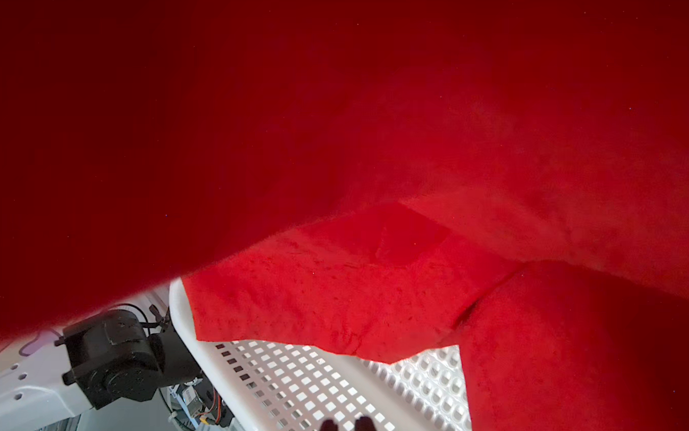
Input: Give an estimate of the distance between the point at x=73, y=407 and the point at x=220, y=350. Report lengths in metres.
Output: I get 0.171 m.
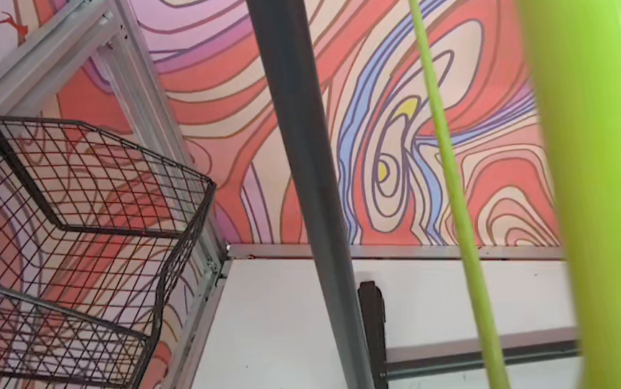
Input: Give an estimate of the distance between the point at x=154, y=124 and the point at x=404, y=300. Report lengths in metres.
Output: I get 0.386 m.
